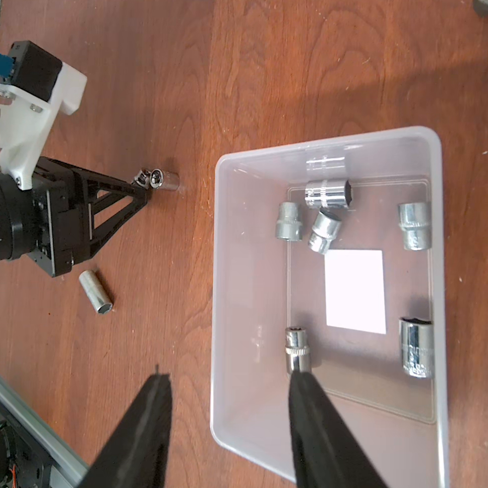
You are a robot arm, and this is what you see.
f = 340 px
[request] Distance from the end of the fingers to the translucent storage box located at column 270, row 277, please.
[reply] roughly 5.2 inches
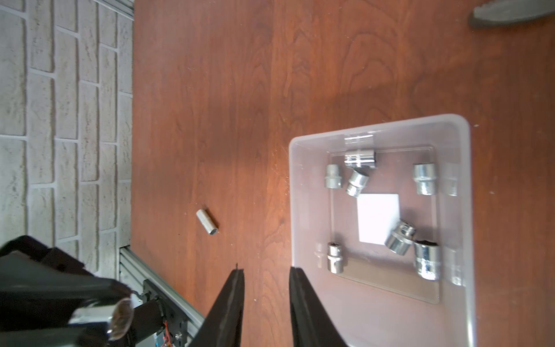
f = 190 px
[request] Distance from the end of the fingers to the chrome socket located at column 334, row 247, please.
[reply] roughly 5.0 inches
